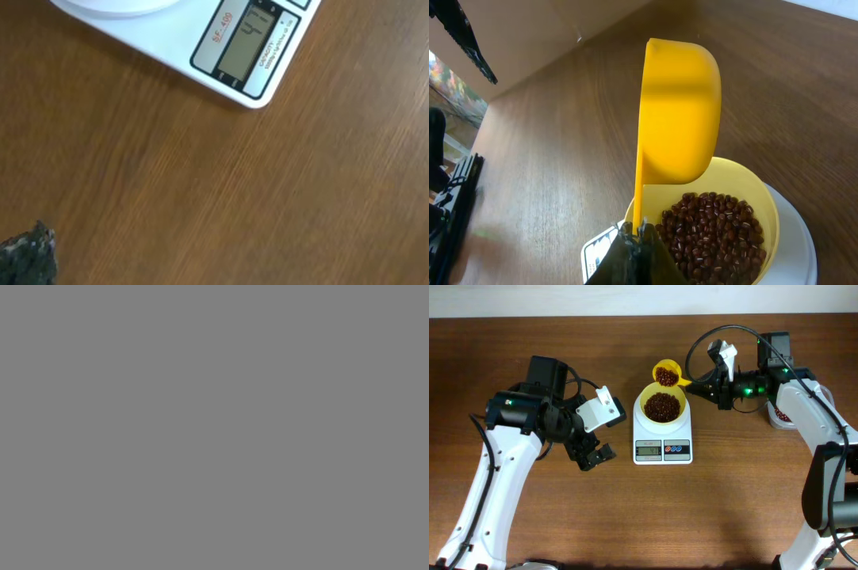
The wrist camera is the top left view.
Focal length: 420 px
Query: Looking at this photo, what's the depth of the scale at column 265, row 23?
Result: 0.292 m
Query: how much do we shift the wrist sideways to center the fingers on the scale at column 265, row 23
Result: 0.009 m to the right
